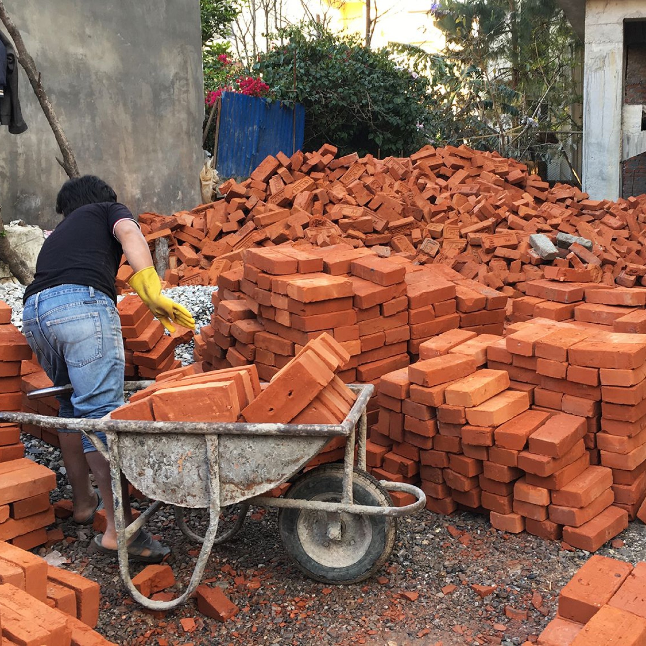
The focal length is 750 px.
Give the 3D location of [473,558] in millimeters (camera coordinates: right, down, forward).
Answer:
(814, 1274, 4082)

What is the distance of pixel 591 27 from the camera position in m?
13.5

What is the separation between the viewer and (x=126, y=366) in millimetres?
5359

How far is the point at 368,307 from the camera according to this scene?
16.6ft

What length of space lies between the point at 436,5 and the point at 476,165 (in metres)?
13.5

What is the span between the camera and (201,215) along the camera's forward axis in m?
11.6

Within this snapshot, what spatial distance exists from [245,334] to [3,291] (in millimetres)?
4561

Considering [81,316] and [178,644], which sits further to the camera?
[81,316]

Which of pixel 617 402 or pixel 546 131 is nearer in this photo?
pixel 617 402

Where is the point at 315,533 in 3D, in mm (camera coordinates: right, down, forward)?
(-41, 1080, 3875)

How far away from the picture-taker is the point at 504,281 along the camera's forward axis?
9086 mm

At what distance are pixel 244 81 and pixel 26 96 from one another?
5866mm

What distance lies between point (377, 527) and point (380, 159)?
1385 cm

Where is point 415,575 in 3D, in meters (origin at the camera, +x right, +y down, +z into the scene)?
(0.48, 1.31, 3.92)

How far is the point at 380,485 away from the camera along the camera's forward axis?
3.77 meters

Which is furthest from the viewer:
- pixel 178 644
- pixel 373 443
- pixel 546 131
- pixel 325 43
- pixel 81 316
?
pixel 546 131

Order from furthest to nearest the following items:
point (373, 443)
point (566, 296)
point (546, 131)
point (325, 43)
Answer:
point (546, 131) > point (325, 43) > point (566, 296) > point (373, 443)

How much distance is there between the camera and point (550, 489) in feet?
13.9

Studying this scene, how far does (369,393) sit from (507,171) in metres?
9.77

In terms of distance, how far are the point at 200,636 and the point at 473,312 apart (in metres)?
3.39

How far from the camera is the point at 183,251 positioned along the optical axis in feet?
34.5

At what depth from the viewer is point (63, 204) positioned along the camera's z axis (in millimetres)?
4387

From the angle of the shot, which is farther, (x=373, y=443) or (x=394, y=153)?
(x=394, y=153)
